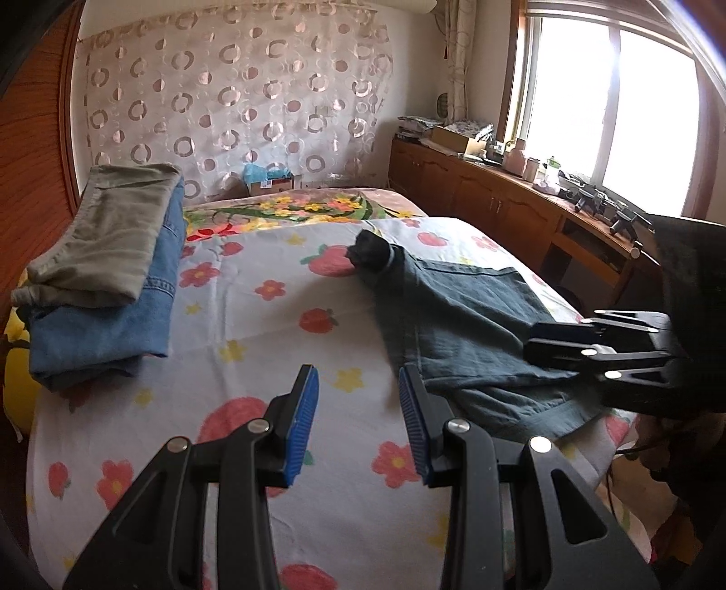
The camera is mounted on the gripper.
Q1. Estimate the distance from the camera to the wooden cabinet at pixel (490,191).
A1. 1371mm

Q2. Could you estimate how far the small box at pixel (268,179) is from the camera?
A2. 1682mm

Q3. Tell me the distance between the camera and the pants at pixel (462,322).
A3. 247mm

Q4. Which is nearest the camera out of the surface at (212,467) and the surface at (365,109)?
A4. The surface at (212,467)

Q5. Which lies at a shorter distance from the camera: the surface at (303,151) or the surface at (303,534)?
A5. The surface at (303,534)

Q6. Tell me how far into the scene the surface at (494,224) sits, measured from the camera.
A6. 1414mm

